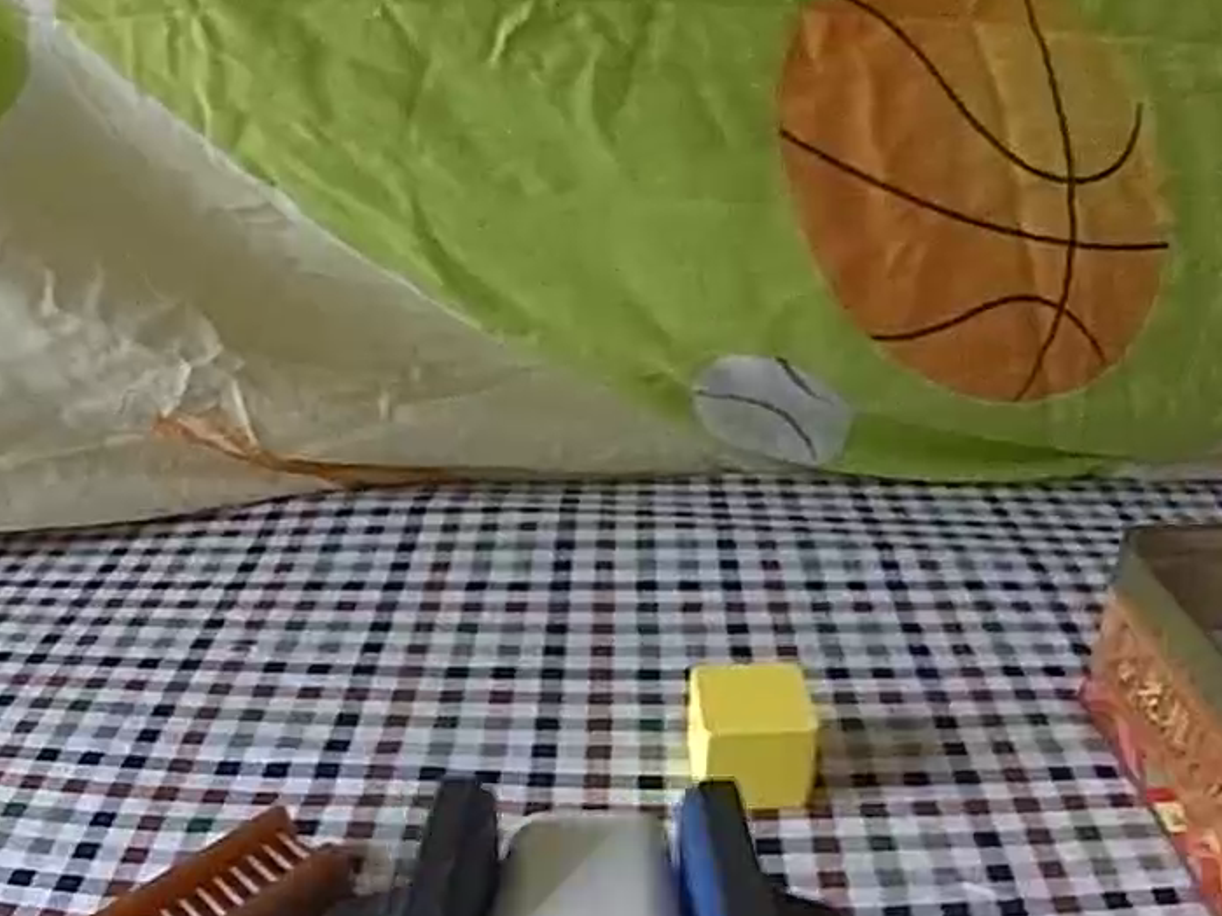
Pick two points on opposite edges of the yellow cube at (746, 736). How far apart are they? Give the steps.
True size ≈ 3.2 cm
Endpoints: (686, 735), (821, 738)
Size in pixels = sqrt((821 - 686)^2 + (738 - 735)^2) = 135 px
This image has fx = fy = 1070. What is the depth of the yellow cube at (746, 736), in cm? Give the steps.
Distance from the camera = focal length * true size / size in pixels = 1070 * 3.2 / 135 = 25.4 cm
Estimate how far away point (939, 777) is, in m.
0.265
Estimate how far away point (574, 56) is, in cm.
30.5
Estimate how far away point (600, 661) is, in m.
0.315
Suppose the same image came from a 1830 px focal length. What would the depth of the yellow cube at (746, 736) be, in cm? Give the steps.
Distance from the camera = focal length * true size / size in pixels = 1830 * 3.2 / 135 = 43.4 cm
